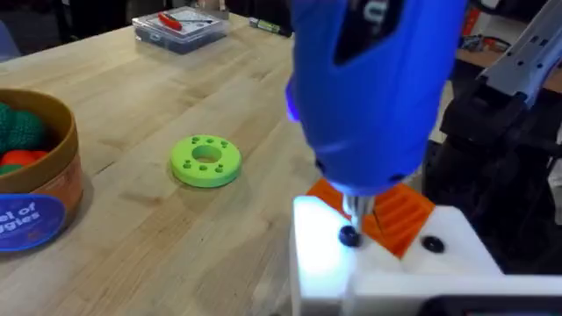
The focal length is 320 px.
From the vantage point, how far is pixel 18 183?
23.5 cm

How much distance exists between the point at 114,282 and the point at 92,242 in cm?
5.1

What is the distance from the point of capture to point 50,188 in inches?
10.28

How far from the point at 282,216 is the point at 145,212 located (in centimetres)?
15.2

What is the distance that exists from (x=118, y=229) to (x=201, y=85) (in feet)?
1.111

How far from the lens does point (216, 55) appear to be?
70.9cm

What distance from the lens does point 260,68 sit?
27.75 inches

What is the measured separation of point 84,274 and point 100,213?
7.0 centimetres

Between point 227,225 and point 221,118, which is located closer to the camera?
point 227,225

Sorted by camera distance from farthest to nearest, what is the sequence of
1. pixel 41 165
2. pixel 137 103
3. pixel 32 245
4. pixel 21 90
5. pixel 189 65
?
pixel 189 65 → pixel 137 103 → pixel 21 90 → pixel 32 245 → pixel 41 165

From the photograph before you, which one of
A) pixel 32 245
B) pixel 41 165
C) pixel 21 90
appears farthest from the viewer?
pixel 21 90

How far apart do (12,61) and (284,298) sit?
0.584m

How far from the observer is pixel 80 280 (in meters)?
0.275

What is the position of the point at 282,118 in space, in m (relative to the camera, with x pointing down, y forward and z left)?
(-0.075, 0.554, -0.007)

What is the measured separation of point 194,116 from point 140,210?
204mm

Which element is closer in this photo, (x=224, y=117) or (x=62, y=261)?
(x=62, y=261)

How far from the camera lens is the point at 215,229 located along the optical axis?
34.4 cm

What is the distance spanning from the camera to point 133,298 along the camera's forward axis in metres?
0.272

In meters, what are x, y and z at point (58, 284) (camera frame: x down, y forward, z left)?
(0.104, 0.269, 0.185)

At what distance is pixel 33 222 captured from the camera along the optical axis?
26.5 cm

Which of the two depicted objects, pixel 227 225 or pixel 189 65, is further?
pixel 189 65

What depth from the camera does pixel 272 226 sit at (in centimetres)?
36.3

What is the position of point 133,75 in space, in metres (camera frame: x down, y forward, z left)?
(-0.154, 0.573, 0.259)
